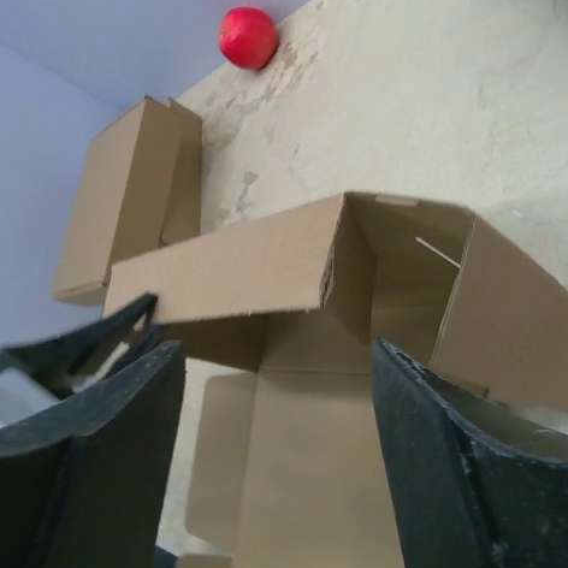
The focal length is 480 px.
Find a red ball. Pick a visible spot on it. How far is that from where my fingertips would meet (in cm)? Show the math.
Where the fingertips would meet: pixel (274, 349), depth ≈ 14.9 cm
Red ball: pixel (249, 41), depth ≈ 61.8 cm
Forward = object depth - fingertip depth = 61.8 - 14.9 = 46.9 cm
Right of the fingertips ≈ -3.7 cm
Down from the fingertips ≈ -34.8 cm
Distance = √(forward² + right² + down²) = √(46.9² + (-3.7)² + (-34.8)²) = 58.5 cm
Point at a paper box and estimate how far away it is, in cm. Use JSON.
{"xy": [137, 206], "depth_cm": 58.9}
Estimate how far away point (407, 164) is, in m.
0.433
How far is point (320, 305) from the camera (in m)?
0.211
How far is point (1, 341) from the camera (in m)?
0.734
